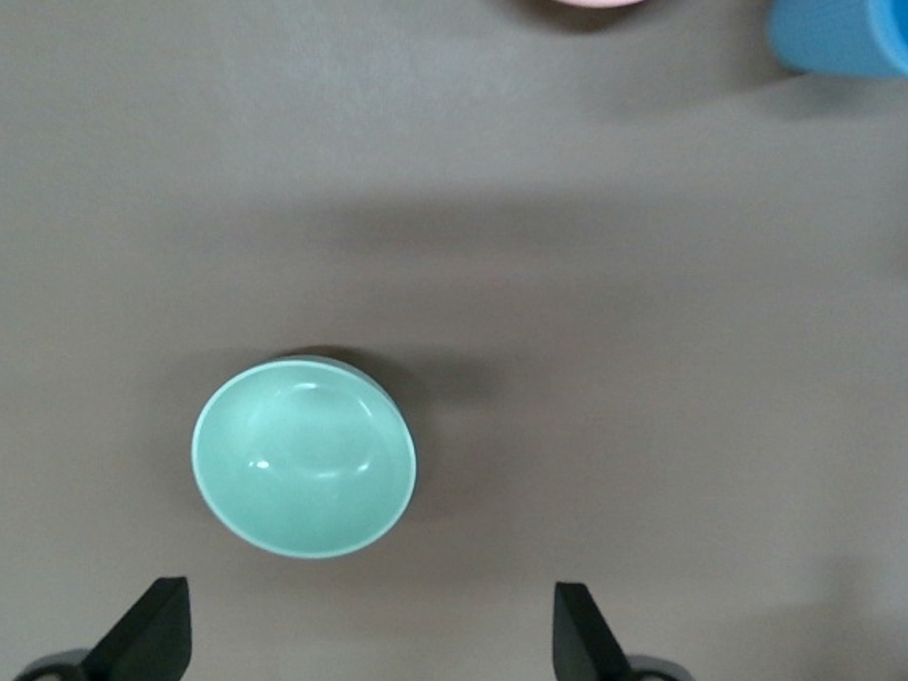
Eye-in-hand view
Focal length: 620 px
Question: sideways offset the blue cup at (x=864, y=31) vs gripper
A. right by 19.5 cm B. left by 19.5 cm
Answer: A

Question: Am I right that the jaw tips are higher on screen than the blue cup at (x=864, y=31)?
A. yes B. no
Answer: B

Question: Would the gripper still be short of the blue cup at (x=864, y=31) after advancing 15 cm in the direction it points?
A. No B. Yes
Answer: A

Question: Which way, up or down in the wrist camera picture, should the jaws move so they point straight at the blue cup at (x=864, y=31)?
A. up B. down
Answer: A

